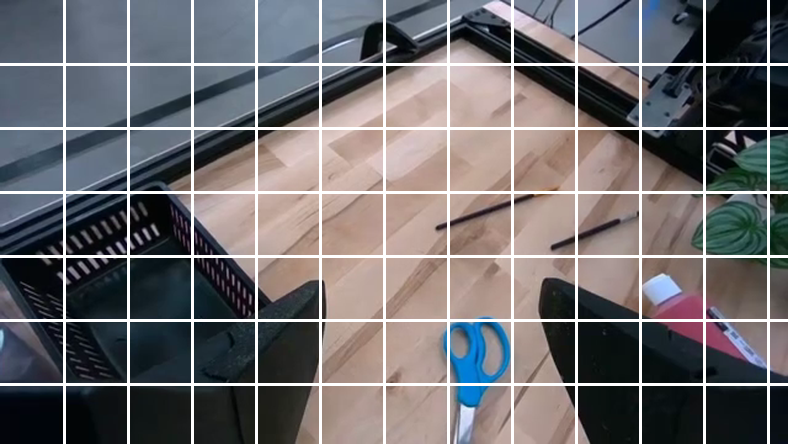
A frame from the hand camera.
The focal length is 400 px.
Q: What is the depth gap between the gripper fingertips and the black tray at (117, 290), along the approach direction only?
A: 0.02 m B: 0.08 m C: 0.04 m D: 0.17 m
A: D
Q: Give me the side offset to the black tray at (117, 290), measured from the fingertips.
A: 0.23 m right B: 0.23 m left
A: B
